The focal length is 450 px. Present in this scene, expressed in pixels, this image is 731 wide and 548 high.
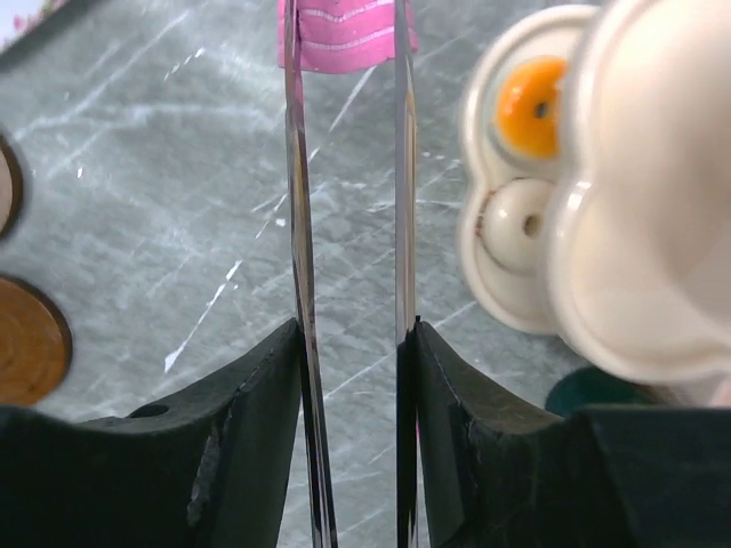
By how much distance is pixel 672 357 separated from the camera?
0.804 ft

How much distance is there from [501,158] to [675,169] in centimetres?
12.9

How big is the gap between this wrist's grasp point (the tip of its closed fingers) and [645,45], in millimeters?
193

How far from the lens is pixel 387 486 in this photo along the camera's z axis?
0.407 meters

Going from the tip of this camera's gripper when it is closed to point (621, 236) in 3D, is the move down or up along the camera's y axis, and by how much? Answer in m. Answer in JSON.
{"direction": "up", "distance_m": 0.036}

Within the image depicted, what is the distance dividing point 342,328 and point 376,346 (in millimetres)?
33

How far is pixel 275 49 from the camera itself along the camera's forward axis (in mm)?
310

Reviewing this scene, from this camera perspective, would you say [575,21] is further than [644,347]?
Yes

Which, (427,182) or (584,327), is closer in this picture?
(584,327)

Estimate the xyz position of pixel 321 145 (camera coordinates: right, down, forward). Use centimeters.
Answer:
(-3.8, -9.2, 33.0)

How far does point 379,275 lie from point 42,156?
25.3cm

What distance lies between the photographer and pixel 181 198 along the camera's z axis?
325 mm

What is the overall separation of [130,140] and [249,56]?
10.2cm

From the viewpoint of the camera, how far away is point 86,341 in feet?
1.118

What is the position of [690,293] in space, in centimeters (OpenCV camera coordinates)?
(17.3, 1.2, 24.3)

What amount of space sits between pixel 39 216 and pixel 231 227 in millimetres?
133

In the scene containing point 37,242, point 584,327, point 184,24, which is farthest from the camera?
point 37,242

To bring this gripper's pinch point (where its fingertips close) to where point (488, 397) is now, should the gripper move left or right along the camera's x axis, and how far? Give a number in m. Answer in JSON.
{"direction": "right", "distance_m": 0.026}

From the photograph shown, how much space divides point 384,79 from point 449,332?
0.206m

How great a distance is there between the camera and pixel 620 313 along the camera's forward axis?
24.2 centimetres

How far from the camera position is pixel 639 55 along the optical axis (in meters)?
0.211

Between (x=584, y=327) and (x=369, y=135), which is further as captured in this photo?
(x=369, y=135)

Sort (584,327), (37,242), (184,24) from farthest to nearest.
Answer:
(37,242), (184,24), (584,327)

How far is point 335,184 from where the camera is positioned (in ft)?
1.107

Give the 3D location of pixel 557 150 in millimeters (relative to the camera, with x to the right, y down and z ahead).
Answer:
(130, -86, 316)

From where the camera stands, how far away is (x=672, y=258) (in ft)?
0.781

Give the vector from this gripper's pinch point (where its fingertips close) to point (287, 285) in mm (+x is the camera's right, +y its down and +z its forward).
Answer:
(-62, -7, 202)
